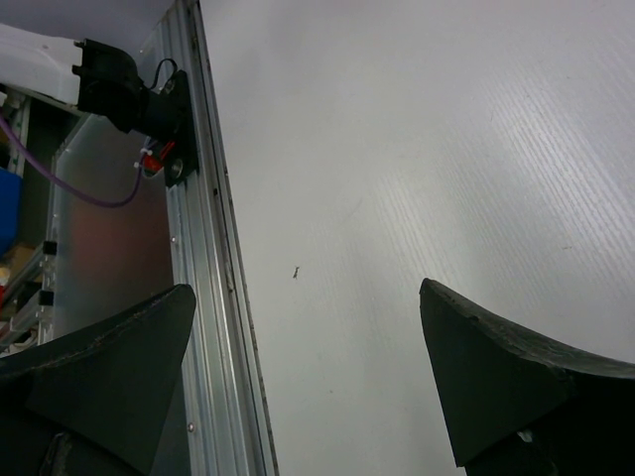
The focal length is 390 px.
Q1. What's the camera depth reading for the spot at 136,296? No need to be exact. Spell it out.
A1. Fifty-seven centimetres.

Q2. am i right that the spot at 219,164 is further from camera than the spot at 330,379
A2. Yes.

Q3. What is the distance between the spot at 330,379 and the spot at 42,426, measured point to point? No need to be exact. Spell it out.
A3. Twenty-eight centimetres.

